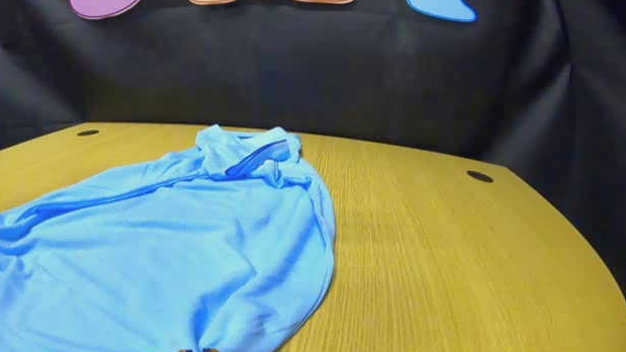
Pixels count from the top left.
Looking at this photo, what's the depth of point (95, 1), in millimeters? Around 571 millimeters.
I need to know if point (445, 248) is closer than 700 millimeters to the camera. Yes.
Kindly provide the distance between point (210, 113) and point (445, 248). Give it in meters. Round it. Around 0.62 meters.
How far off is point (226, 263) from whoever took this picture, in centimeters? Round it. Around 21 centimeters.
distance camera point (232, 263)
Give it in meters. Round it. Around 0.21 meters.
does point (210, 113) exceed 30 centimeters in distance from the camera Yes.
